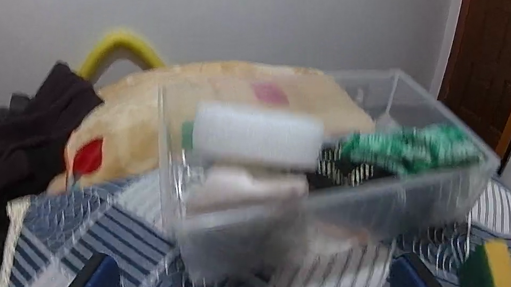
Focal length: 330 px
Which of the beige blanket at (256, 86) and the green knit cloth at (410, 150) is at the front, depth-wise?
The green knit cloth
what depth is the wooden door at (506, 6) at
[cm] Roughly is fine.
~137 cm
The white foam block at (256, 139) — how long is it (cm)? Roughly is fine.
~8 cm
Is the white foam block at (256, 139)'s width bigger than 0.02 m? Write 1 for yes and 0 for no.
1
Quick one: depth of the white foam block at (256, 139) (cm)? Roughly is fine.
~18 cm
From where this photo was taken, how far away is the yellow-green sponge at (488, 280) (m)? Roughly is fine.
~0.18 m
